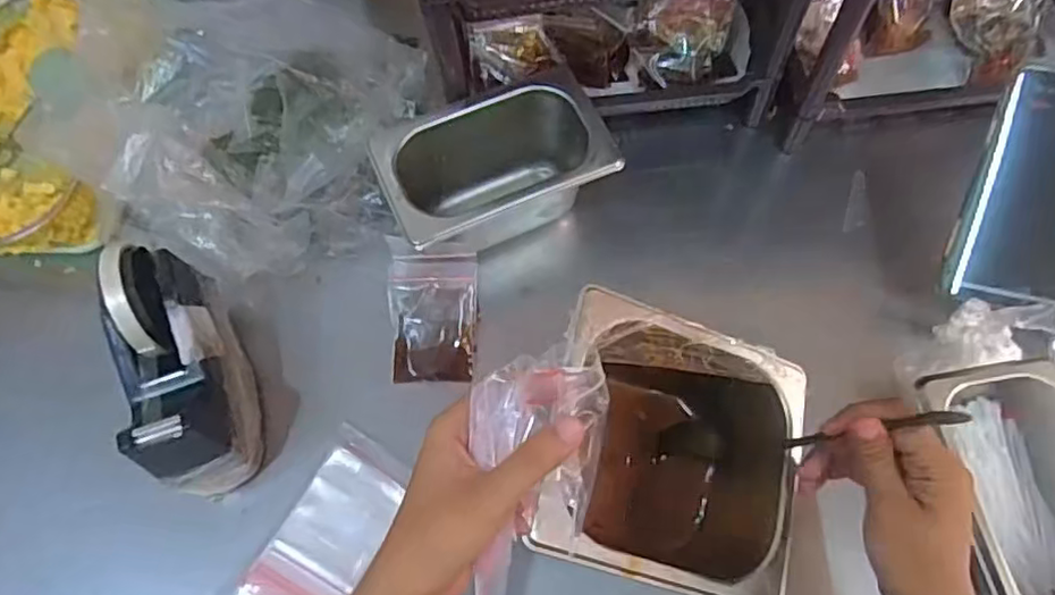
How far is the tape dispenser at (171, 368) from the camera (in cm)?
51.2
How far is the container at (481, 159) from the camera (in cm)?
56.8
